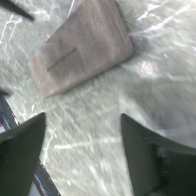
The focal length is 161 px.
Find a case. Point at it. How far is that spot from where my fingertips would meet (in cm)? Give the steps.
Where the fingertips would meet: pixel (82, 117), depth ≈ 14.9 cm
Case: pixel (81, 53), depth ≈ 17.0 cm
Forward = object depth - fingertip depth = 17.0 - 14.9 = 2.1 cm
Right of the fingertips ≈ -0.2 cm
Down from the fingertips ≈ -6.5 cm
Total distance = √(forward² + right² + down²) = √(2.1² + (-0.2)² + (-6.5)²) = 6.8 cm
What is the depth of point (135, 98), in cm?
17.8
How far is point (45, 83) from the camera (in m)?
0.233
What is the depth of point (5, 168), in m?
0.078
